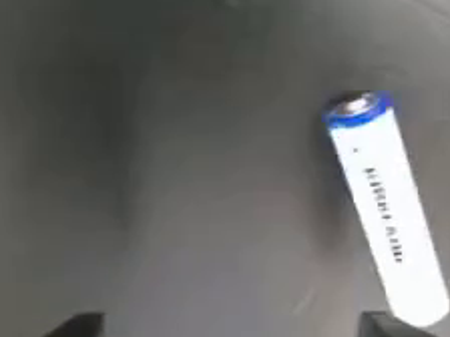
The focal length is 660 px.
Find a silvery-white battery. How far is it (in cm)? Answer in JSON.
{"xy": [364, 129], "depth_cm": 10.8}
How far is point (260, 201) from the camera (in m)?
0.12
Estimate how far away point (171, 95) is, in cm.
10.8
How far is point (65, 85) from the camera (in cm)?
10.9
